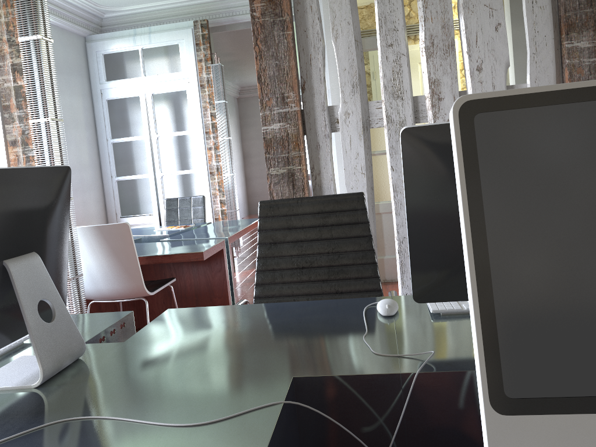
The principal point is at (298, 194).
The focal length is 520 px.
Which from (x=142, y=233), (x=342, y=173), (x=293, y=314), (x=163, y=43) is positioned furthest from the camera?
(x=163, y=43)

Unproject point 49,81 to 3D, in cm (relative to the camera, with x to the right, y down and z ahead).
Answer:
(-122, -56, 252)

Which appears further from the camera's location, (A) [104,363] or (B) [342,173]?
(B) [342,173]

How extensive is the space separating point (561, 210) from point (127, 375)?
3.18ft

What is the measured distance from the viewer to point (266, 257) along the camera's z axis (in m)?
2.00

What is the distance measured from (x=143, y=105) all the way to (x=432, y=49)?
4.23 meters

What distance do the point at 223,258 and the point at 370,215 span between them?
1652 millimetres

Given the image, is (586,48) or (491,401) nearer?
(491,401)

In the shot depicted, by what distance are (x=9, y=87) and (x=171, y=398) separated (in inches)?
85.1

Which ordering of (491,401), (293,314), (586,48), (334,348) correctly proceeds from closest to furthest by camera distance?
(491,401)
(334,348)
(293,314)
(586,48)

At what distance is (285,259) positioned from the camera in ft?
6.50

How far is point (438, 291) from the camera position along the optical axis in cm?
120

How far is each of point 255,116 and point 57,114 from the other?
9.76 metres

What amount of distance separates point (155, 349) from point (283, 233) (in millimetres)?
809

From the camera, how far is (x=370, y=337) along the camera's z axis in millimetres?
1222

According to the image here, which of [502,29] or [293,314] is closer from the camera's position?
[293,314]

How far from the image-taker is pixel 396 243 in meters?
2.30

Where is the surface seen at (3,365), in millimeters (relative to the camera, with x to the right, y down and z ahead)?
(-730, 424, 1277)

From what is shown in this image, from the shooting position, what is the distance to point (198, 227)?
15.6 feet

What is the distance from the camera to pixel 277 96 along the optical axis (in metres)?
2.27

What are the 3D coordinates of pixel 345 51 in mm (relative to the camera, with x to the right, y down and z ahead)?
(207, -626, 2252)

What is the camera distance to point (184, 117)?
238 inches

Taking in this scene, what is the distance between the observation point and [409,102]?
7.31 feet
